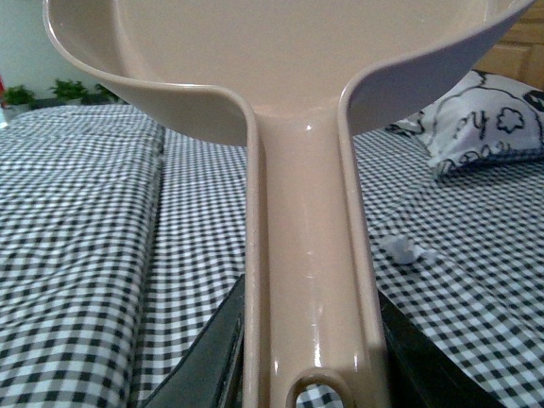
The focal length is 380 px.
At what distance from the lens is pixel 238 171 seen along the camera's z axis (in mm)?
989

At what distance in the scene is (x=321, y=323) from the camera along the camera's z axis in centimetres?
8.3

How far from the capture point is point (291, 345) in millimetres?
80

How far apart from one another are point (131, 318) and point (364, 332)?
0.425 meters

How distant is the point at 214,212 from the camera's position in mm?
791

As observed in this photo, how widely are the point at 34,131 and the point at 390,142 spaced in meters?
1.059

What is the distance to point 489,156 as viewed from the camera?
0.844 m

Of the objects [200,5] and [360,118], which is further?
[200,5]

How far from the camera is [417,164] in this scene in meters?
0.951

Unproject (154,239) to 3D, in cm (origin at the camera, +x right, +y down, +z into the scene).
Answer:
(-21.9, 6.6, 70.0)

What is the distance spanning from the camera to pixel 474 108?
864mm

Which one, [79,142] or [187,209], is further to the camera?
[79,142]

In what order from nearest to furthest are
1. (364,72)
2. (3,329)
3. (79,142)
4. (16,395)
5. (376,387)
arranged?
(376,387) < (364,72) < (16,395) < (3,329) < (79,142)

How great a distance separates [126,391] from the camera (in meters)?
0.366

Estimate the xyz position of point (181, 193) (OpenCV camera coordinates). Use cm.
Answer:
(-21.2, -2.5, 88.6)

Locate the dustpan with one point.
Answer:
(308, 118)

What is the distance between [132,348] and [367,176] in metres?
0.672

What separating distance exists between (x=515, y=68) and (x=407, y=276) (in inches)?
32.70
